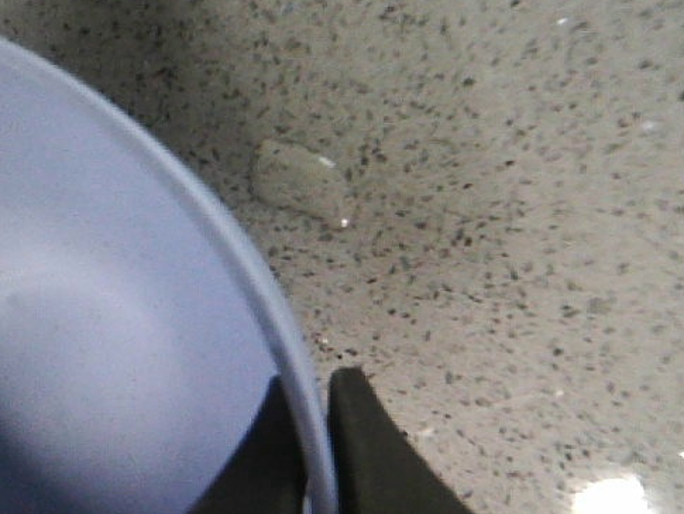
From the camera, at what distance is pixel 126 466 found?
0.160m

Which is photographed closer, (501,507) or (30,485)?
(30,485)

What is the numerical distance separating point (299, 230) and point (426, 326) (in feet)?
0.143

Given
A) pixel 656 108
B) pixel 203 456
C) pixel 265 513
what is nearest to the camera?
pixel 265 513

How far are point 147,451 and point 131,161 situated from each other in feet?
0.228

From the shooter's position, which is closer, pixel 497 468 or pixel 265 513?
pixel 265 513

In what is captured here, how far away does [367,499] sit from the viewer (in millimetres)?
78

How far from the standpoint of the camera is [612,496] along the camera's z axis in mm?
186

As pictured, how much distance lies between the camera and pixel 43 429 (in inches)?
6.40

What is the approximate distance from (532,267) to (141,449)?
0.109m

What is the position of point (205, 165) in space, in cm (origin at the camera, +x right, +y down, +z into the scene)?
(-3.8, -2.5, 19.1)

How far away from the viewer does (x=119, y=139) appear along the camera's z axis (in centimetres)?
12.4

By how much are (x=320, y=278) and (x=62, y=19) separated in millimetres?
104

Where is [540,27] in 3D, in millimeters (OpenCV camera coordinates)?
(54, -62, 187)

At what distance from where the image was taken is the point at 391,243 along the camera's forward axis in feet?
0.621

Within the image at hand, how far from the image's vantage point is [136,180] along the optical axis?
133mm

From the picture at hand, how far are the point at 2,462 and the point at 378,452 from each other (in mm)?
115

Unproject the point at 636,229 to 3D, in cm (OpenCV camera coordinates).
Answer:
(7.8, -0.7, 18.6)

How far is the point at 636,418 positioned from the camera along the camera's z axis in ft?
0.611

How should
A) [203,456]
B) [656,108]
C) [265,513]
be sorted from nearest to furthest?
[265,513]
[203,456]
[656,108]

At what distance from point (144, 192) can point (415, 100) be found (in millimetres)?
86

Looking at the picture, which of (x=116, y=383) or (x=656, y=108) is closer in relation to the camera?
(x=116, y=383)

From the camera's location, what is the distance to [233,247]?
120mm
